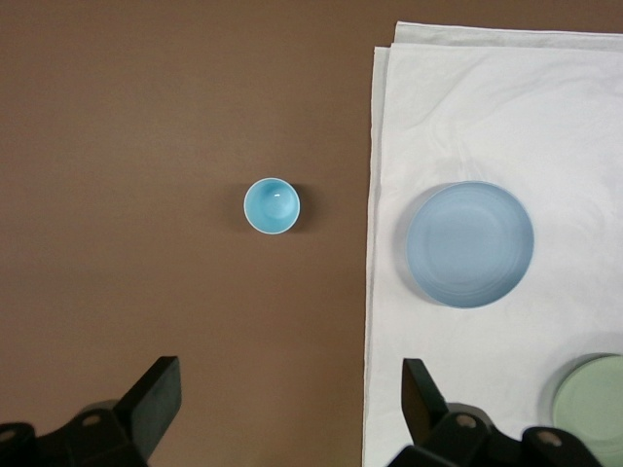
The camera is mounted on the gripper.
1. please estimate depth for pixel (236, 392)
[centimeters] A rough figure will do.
63 cm from the camera.
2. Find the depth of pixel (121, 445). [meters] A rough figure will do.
Pixel (121, 445) sits about 0.09 m away.
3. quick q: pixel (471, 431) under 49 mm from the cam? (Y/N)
N
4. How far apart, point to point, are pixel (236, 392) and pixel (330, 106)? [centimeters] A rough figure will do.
49 cm or so.
